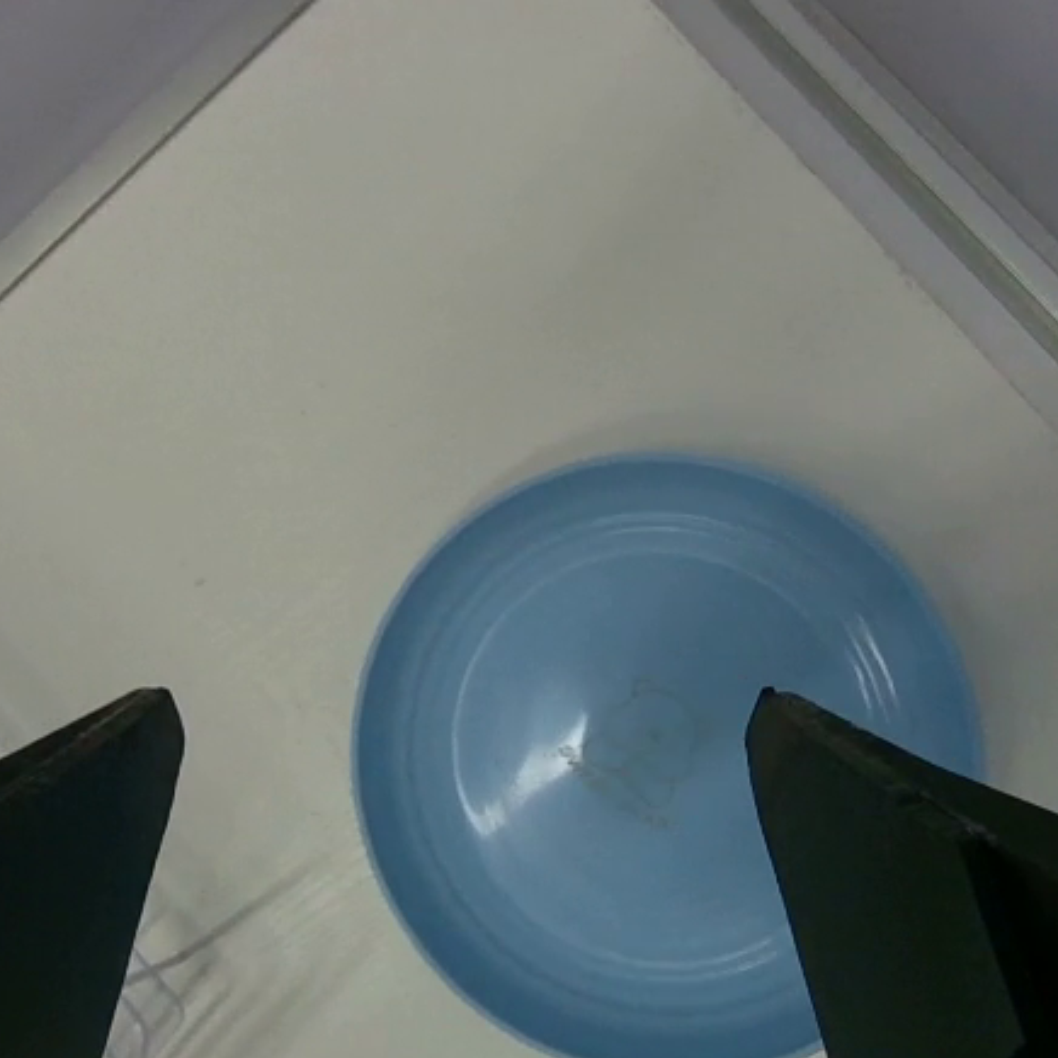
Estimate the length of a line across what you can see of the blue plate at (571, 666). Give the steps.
Physical size ≈ 20.0 cm
Edges: (491, 1015), (805, 490)
Apparent size = √((805 - 491)² + (1015 - 490)²) = 612 px
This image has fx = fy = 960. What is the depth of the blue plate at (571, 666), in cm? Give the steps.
Depth = focal length × physical size / apparent size = 960 × 20.0 / 612 = 31.4 cm
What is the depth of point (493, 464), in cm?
35.4
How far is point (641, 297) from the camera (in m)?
0.344
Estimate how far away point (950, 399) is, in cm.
31.5
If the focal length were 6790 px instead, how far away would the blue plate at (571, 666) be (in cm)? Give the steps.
Depth = focal length × physical size / apparent size = 6790 × 20.0 / 612 = 221.9 cm
